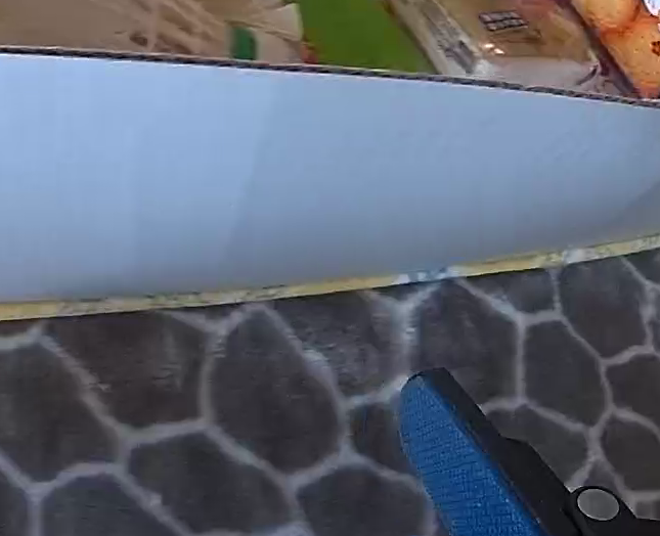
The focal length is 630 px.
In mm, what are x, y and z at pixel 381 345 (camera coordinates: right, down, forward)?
(13, 19, 152)

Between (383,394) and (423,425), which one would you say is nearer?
(423,425)

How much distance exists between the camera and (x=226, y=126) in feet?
0.28

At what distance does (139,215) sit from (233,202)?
16 millimetres

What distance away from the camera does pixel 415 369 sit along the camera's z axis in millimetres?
151

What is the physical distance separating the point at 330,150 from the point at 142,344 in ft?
0.22

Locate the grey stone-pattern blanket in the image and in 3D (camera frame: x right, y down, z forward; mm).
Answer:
[155,527], at (-32, 54, 118)

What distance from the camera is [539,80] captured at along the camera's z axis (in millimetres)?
178

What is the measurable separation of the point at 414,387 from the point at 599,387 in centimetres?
7.7

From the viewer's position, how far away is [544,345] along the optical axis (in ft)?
0.54

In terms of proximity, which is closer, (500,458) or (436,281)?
(500,458)

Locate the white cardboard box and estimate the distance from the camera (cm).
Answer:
[309,170], 9.9 cm

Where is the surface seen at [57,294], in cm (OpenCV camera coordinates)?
(-5.8, 0.6, 12.7)

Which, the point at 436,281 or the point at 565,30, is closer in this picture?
the point at 436,281

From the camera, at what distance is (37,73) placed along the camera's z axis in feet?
0.23

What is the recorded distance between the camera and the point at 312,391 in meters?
0.14

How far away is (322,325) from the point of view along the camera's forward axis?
5.92 inches

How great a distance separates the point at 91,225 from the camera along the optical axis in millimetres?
105

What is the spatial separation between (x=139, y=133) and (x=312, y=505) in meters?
0.09
